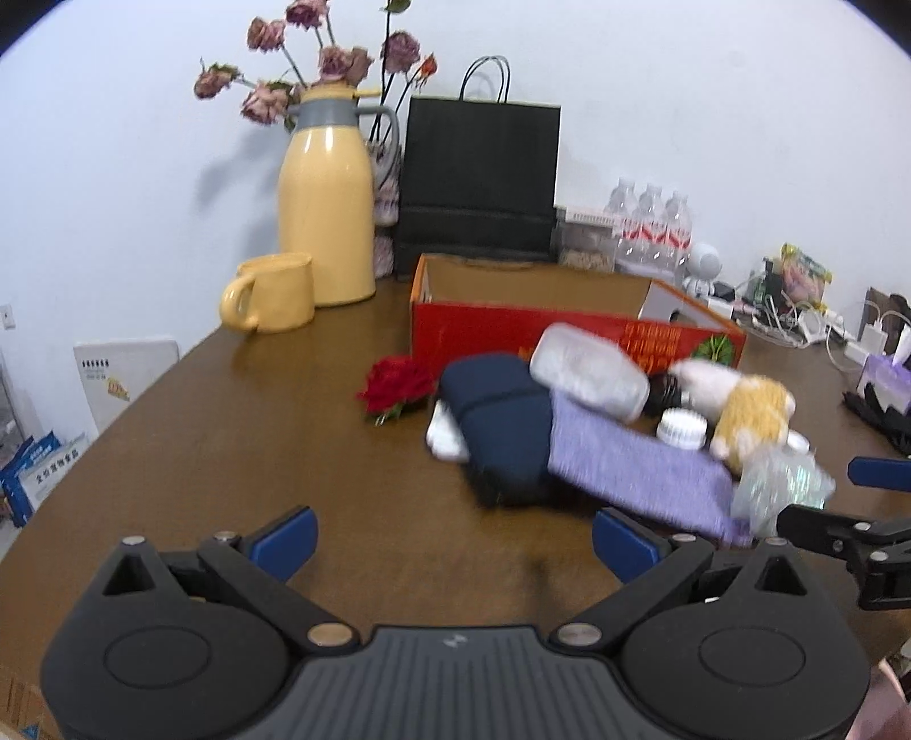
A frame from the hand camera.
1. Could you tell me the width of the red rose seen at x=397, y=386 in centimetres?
5.1 cm.
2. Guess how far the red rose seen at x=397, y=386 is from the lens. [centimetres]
29.3 cm.
